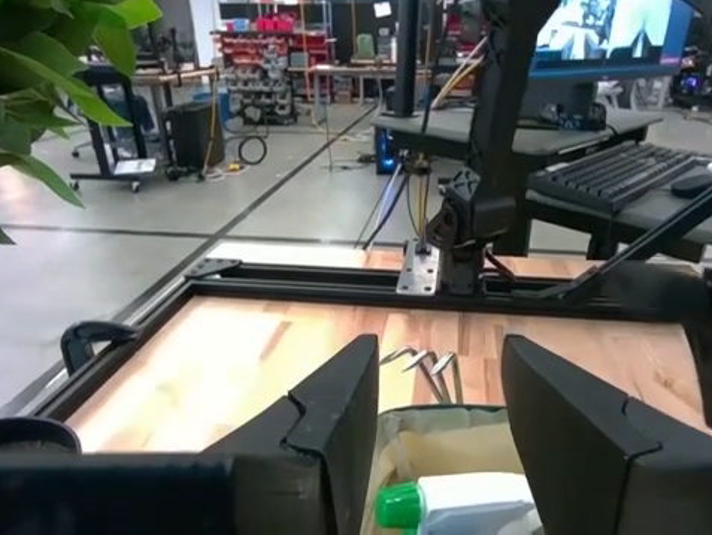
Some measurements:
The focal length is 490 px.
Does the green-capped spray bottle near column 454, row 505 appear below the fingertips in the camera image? yes
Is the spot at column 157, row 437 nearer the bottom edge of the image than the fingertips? yes
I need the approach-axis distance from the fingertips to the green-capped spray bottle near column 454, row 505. around 3.9 cm
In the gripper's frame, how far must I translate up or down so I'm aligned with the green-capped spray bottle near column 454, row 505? down by 8.5 cm
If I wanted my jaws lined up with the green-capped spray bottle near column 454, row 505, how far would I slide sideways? right by 1.0 cm
